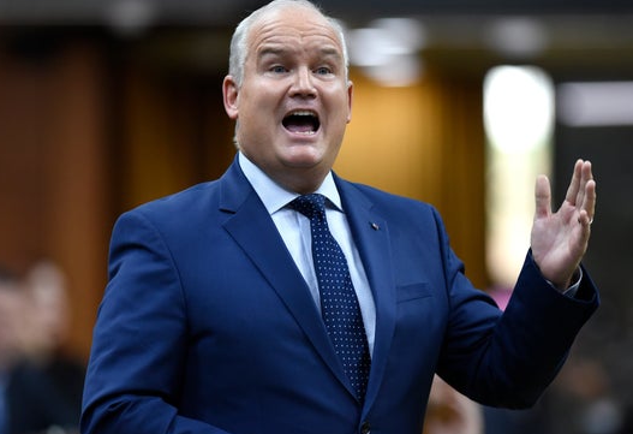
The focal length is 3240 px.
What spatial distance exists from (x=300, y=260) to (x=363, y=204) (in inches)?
13.3

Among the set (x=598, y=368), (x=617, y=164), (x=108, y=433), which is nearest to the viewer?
(x=108, y=433)

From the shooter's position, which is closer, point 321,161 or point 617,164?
point 321,161

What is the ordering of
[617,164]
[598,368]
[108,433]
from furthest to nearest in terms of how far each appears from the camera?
[617,164] > [598,368] > [108,433]

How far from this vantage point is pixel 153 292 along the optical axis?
5.30 meters

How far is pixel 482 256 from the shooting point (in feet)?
96.8

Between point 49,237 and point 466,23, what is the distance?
3615mm

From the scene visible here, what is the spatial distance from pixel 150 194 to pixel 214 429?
20.6 m

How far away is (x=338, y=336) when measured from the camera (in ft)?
17.8

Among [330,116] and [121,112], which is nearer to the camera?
[330,116]

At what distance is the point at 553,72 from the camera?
28.9 metres

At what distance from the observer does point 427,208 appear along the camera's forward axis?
6.11 m

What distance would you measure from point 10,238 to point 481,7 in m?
4.72

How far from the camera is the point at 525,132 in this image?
102 feet

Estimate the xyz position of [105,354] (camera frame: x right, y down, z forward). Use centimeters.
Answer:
(-34, 22, 525)

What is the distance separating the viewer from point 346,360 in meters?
5.42

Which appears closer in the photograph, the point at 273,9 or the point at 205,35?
the point at 273,9

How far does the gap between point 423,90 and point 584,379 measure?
4023 millimetres

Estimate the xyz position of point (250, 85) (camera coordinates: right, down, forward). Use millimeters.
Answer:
(-114, -225, 5564)

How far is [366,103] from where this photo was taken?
29007 millimetres

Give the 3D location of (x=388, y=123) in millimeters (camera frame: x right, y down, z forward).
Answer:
(649, -844, 29146)

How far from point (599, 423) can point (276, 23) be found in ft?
68.5

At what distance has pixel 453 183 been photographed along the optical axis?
2938 centimetres
